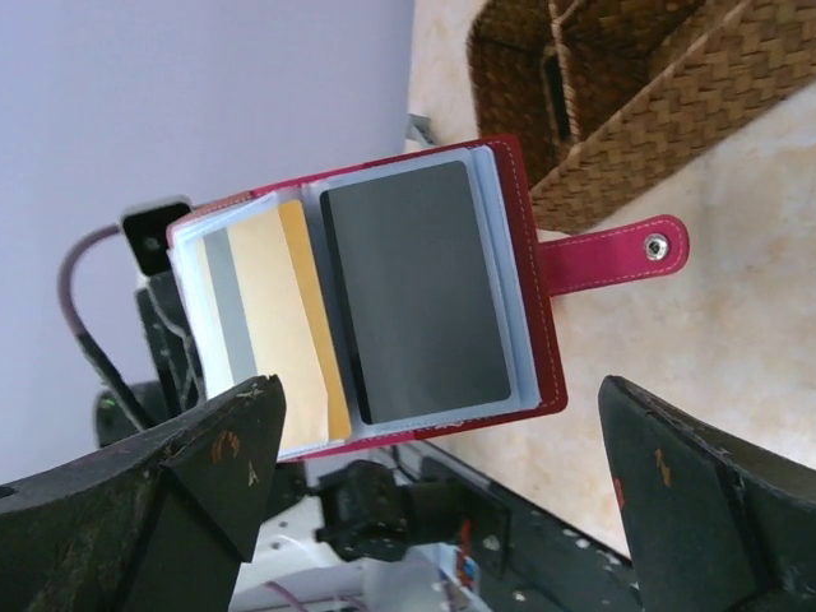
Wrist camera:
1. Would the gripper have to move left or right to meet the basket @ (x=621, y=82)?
right
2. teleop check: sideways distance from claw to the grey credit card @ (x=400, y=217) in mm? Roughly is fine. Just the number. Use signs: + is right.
-14
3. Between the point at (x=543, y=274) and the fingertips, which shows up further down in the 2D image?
the fingertips
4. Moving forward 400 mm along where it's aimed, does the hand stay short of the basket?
no
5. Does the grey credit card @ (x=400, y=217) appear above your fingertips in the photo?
yes
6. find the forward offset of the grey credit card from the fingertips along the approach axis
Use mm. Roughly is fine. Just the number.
70
